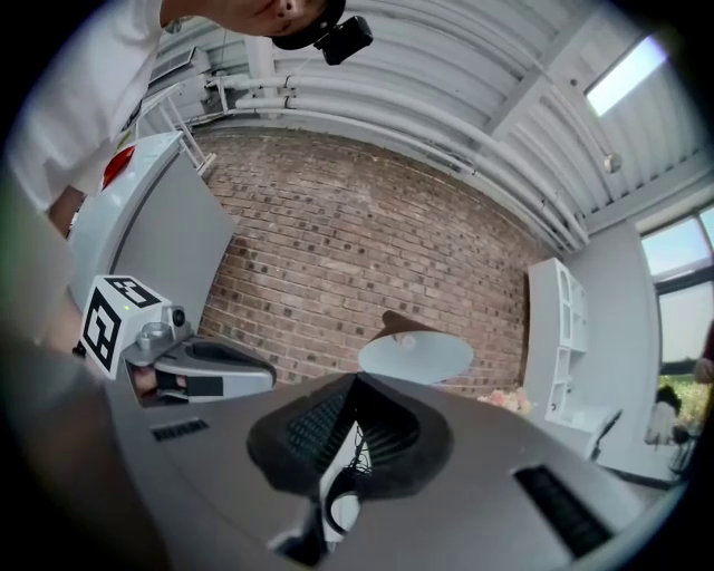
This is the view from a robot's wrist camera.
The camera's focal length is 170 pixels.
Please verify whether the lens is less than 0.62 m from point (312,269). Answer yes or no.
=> No.
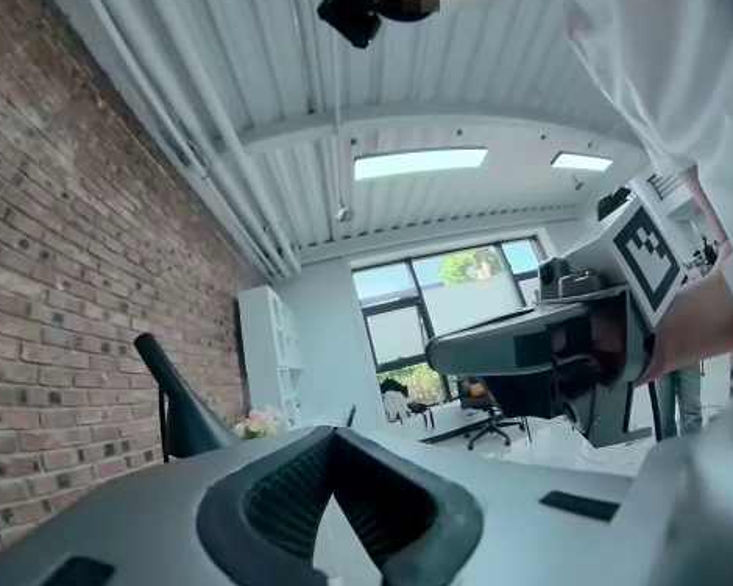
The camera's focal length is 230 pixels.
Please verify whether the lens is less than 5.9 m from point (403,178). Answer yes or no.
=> Yes.
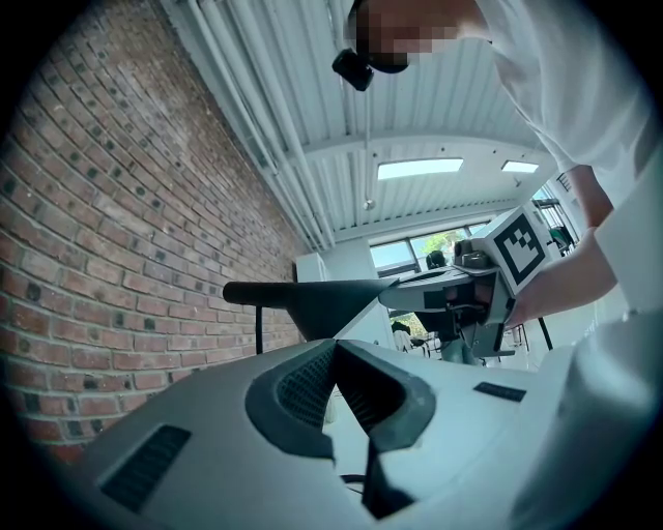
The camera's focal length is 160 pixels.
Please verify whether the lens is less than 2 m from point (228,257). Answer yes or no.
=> Yes.
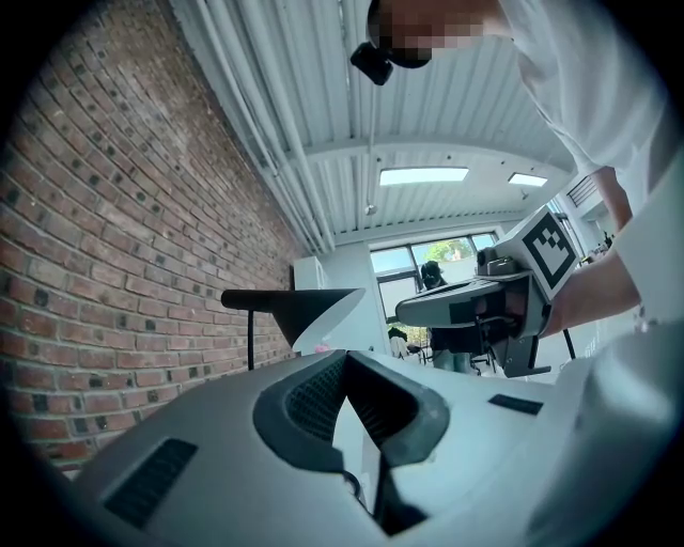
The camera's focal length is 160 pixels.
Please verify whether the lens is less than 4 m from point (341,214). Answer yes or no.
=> Yes.
